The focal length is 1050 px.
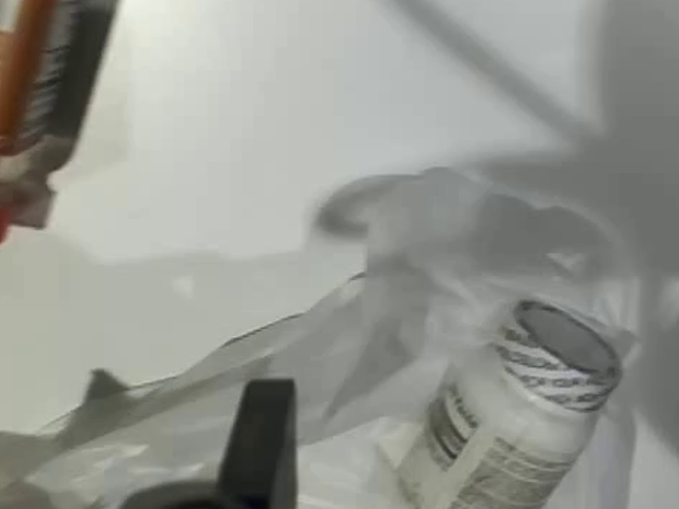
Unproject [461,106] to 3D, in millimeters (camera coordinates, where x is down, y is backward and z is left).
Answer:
(-49, -345, -40)

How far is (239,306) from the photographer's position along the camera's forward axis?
370 mm

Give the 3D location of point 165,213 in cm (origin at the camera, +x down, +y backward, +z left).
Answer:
(-1.4, -36.0, 5.9)

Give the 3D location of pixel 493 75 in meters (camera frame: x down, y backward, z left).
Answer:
(-0.059, -0.341, -0.051)

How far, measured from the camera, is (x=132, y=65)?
34.4 centimetres

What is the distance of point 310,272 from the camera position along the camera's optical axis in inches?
14.37

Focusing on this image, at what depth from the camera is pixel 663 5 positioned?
0.33 m

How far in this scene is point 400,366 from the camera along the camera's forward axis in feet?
1.17

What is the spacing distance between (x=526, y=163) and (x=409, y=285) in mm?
58

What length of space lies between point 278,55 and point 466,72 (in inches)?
2.42

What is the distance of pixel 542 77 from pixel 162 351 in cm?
16.3

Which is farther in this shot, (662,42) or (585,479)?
(585,479)

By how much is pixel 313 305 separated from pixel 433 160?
6.6 cm

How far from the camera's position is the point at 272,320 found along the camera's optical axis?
372mm

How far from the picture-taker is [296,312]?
1.214 ft

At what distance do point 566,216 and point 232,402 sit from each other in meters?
0.13

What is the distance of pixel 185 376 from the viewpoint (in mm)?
379

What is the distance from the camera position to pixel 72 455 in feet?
1.24

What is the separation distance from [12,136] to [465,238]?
149 mm
